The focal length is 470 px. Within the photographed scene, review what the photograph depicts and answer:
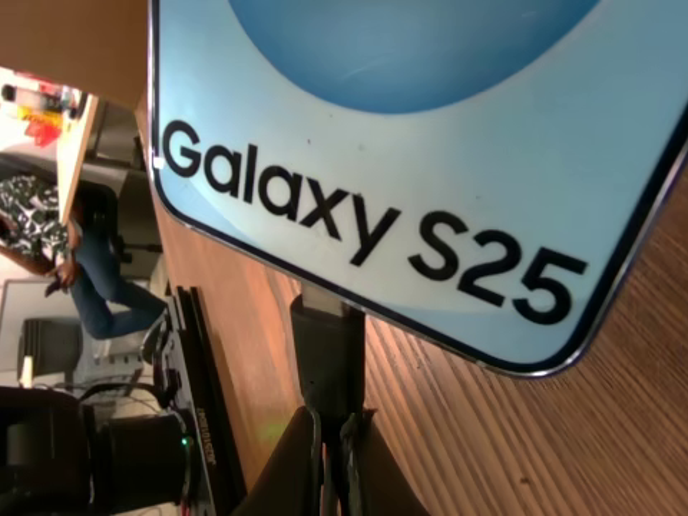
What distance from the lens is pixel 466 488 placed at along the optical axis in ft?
0.62

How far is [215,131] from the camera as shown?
0.220 ft

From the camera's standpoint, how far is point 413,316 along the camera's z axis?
6.1cm

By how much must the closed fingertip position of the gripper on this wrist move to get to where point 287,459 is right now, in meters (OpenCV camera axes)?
(-0.006, -0.005, -0.026)

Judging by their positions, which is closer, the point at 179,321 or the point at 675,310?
the point at 675,310

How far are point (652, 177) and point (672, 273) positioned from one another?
12.0 centimetres

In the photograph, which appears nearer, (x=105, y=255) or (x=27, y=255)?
(x=105, y=255)

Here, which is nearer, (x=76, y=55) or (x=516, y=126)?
(x=516, y=126)

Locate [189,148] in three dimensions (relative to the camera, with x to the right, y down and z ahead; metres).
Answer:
(-0.023, -0.017, 0.070)

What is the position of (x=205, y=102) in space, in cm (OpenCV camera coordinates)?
(-2.0, -2.2, 6.6)

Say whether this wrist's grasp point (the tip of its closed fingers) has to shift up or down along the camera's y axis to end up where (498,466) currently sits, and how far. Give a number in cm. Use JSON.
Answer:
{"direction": "down", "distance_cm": 4.6}

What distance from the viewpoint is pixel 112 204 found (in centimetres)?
206.7

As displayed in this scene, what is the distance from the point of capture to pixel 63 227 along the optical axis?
78.57 inches

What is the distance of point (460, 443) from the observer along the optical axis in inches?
7.61

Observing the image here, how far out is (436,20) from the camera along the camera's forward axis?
0.05 m

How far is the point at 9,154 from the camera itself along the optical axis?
2.03 metres

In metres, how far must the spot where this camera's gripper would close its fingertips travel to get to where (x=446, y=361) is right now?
0.12

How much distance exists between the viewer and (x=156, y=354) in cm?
41.0

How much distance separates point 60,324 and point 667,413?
3.04 metres

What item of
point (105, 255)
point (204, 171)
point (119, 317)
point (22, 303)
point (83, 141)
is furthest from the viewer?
point (22, 303)

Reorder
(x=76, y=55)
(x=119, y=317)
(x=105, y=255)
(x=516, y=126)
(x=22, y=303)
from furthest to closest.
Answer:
(x=22, y=303) → (x=119, y=317) → (x=105, y=255) → (x=76, y=55) → (x=516, y=126)

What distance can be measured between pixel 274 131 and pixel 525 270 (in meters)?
0.04

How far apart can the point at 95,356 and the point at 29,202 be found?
0.96m

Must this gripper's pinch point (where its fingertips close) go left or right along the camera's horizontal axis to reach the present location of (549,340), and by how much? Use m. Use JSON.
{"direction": "right", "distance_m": 0.025}

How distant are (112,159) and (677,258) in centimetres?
222.9

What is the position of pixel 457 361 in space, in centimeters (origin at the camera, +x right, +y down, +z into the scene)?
(4.8, 4.4, 19.8)
